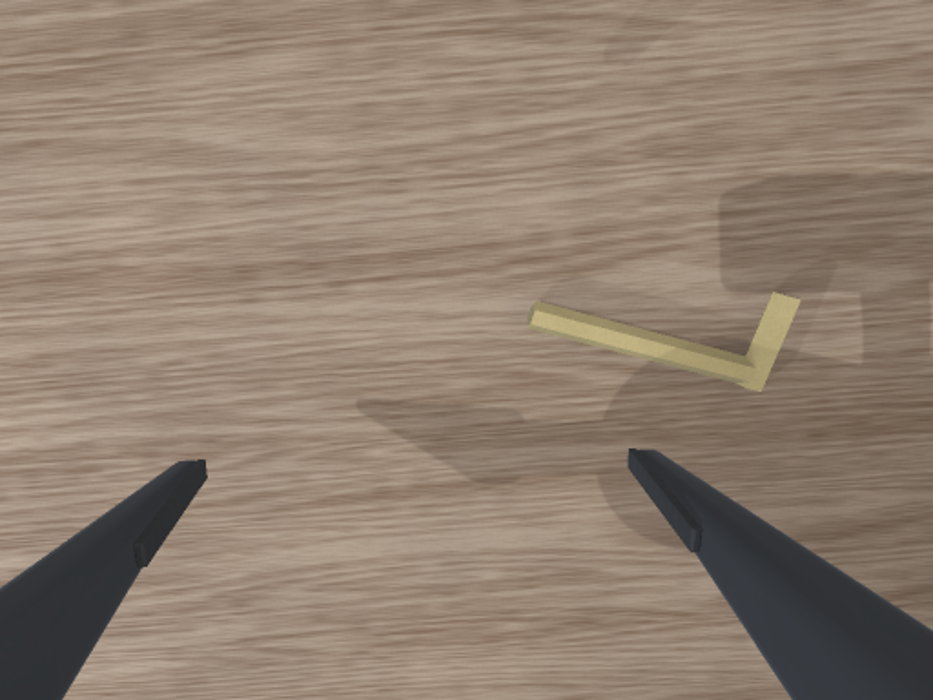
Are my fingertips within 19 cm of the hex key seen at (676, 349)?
Yes

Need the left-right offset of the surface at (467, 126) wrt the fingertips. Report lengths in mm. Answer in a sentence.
Measured sideways from the fingers, the position of the surface at (467, 126) is 14 mm right.

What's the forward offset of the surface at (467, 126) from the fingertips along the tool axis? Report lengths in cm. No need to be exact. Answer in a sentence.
Along the gripper's pointing direction, the surface at (467, 126) lies ahead of the fingertips by 6 cm.

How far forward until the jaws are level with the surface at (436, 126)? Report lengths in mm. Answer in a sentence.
The surface at (436, 126) lies ahead of the gripper tips, along the gripper axis, by 60 mm.

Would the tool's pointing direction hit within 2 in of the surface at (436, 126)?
No

